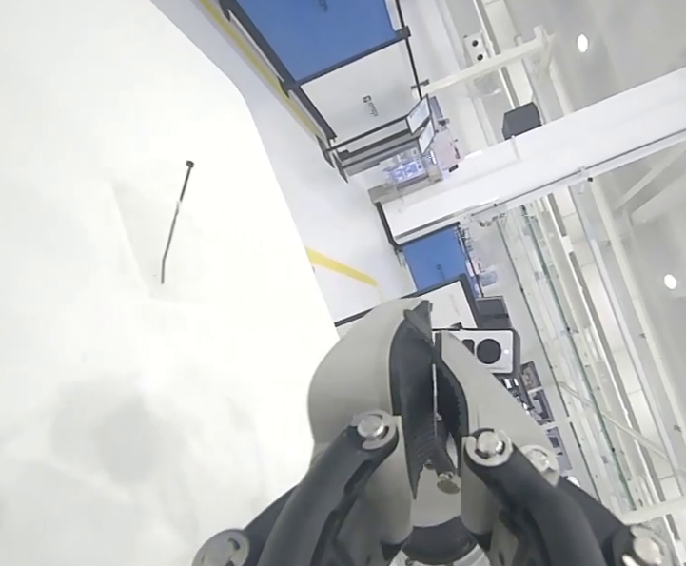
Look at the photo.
The point at (682, 252) has a depth from the camera of 125.1 in.
The point at (252, 402) has a depth from the camera of 15.4 in.
The point at (598, 528) has a depth from the camera of 2.5 in.
The point at (58, 549) has a depth from the camera of 8.5 in.
The point at (123, 107) has a depth from the camera of 15.5 in.
The point at (261, 290) has a depth from the camera of 19.0 in.
The depth at the point at (275, 481) is 14.6 in.
